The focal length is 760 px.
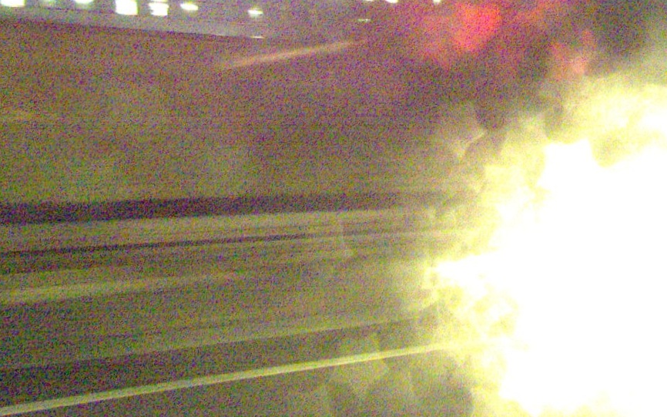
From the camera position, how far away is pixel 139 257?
5.67 m

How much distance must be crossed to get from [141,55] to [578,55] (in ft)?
15.4

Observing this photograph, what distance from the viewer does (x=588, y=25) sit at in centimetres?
874

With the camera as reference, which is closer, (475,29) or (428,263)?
(428,263)

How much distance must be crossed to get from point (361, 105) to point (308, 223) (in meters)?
1.65

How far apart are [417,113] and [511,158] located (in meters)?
1.27

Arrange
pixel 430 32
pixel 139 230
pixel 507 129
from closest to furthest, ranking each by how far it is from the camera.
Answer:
pixel 139 230 → pixel 430 32 → pixel 507 129

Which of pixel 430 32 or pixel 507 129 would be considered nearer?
pixel 430 32

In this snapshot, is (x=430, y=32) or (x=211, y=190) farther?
(x=430, y=32)

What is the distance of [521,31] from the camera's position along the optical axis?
7968 mm

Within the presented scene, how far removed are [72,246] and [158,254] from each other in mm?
556

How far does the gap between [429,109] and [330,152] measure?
1.14m

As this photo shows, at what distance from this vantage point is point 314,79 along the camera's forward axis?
7066mm

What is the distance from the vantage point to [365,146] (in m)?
7.35

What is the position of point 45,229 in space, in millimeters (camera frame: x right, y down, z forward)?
(-1869, 113, 5401)

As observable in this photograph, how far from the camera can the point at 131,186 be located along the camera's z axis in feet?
21.8

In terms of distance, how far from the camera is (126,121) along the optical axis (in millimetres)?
6547

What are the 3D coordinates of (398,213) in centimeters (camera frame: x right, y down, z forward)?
(56, 4, 647)

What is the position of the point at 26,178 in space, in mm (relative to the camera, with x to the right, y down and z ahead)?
(-2349, -245, 6351)

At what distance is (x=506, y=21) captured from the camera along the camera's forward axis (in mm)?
7989

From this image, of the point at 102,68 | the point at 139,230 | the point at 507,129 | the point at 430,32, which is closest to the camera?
the point at 139,230

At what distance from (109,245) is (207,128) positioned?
1.30 m

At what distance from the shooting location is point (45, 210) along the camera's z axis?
6443mm
